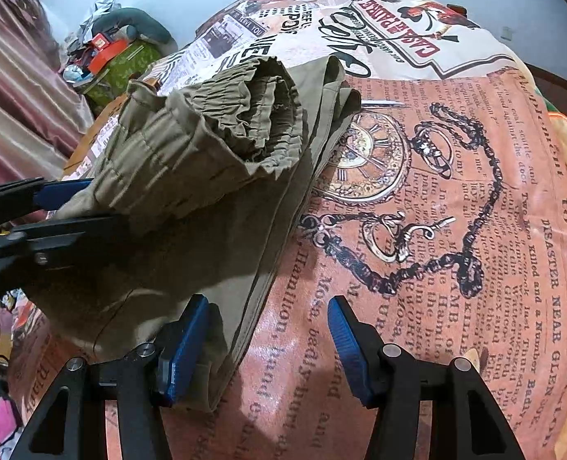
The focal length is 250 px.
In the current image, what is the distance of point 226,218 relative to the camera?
13.2 cm

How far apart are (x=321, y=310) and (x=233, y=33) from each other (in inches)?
26.12

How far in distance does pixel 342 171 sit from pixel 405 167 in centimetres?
5.7

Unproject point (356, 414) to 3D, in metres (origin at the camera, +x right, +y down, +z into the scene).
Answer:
(0.036, 0.087, 0.093)

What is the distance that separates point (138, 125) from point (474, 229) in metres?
0.21

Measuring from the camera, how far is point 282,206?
143 mm

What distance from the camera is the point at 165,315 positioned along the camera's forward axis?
0.11 metres

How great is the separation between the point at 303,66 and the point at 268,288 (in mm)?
233

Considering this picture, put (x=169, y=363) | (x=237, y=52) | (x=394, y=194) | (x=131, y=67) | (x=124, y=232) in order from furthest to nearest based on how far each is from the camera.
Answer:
(x=131, y=67), (x=237, y=52), (x=394, y=194), (x=124, y=232), (x=169, y=363)

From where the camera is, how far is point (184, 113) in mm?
75

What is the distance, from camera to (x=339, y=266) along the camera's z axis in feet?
0.45

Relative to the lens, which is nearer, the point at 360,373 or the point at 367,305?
the point at 360,373

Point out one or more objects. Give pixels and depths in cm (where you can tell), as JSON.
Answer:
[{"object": "curtain", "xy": [8, 70]}, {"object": "waistband", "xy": [270, 111]}, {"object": "pants", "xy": [192, 197], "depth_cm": 10.1}]

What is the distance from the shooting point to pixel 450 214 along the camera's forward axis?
0.541ft

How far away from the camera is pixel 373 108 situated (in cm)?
23.5

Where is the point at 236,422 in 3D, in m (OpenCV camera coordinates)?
(-0.019, 0.083, 0.085)

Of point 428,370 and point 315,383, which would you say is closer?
point 428,370

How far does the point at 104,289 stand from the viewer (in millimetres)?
114
